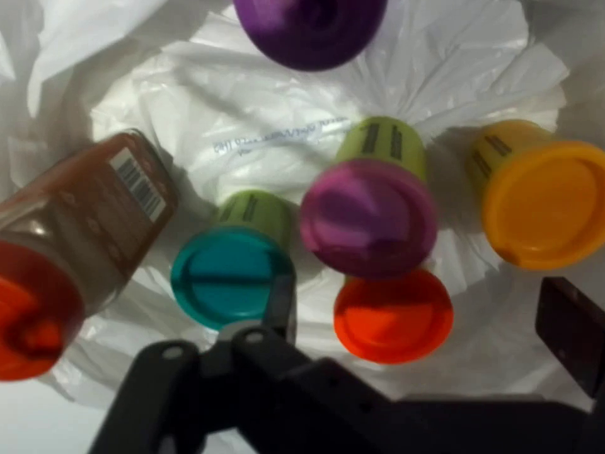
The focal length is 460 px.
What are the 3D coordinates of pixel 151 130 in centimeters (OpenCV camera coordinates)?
(-6.6, -4.2, 20.9)

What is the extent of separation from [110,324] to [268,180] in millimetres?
95

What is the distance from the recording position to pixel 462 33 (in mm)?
177

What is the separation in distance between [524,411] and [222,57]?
16.3 cm

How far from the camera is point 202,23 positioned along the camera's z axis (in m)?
0.182

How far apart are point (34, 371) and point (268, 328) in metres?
0.074

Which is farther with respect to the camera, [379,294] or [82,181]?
[379,294]

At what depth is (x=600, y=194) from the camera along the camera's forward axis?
16.0 cm

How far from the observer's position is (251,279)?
0.613 feet

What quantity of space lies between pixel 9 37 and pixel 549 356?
271mm

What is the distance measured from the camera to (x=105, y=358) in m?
0.212

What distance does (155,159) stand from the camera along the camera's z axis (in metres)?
0.209

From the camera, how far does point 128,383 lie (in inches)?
3.93

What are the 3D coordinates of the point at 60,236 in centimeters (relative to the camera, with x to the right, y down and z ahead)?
(-7.3, 0.3, 14.5)

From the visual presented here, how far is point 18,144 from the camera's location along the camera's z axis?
178 millimetres

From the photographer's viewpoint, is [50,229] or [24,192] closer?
[50,229]

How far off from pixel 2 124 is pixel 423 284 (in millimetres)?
167

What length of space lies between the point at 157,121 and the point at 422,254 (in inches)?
5.03

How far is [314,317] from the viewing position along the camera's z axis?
24.4cm

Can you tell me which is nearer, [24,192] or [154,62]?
[24,192]

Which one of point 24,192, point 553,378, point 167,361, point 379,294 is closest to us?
point 167,361

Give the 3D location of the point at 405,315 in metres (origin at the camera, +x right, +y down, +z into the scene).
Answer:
(0.044, 0.038, 0.195)

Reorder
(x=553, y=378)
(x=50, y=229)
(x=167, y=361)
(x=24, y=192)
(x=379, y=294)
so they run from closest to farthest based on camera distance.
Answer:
(x=167, y=361), (x=50, y=229), (x=24, y=192), (x=379, y=294), (x=553, y=378)
